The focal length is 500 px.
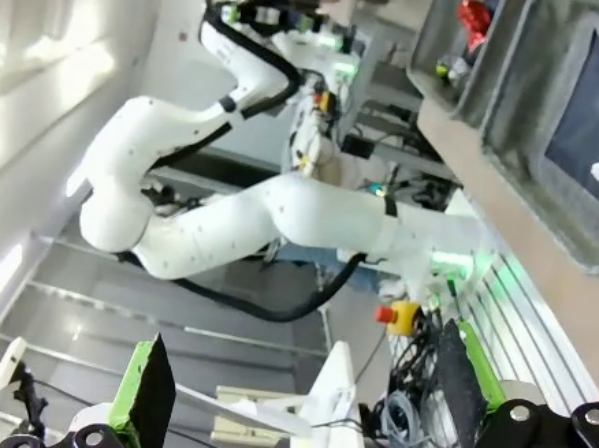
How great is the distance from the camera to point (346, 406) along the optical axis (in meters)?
1.018

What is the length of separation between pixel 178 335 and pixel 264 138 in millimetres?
3218

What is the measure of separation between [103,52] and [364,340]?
3247mm

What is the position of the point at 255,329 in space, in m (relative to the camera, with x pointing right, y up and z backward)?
(-0.343, -0.826, -3.840)

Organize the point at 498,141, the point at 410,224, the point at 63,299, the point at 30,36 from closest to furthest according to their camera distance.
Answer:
the point at 498,141
the point at 410,224
the point at 30,36
the point at 63,299

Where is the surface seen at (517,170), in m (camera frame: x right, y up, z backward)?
(0.259, 0.063, -0.554)

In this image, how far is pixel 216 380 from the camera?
3406 mm

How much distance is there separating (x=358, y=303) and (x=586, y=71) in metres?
3.156

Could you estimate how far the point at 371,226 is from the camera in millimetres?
873

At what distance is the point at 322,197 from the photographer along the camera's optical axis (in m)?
0.841

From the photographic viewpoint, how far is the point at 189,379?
3325mm

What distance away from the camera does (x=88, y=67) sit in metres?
3.786

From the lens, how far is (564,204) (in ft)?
1.588

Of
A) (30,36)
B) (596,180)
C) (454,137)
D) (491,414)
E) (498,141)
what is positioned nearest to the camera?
(491,414)

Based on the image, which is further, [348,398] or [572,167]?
[348,398]

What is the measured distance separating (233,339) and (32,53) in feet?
8.021

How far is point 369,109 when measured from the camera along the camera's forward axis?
2.402 metres

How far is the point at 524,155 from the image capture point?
1.837 ft

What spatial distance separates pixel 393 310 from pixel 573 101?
65.2 centimetres

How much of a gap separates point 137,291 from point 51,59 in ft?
6.028

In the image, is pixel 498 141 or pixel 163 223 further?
pixel 163 223

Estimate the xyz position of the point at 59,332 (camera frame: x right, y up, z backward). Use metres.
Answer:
(-1.646, -0.759, -3.134)

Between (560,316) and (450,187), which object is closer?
(560,316)
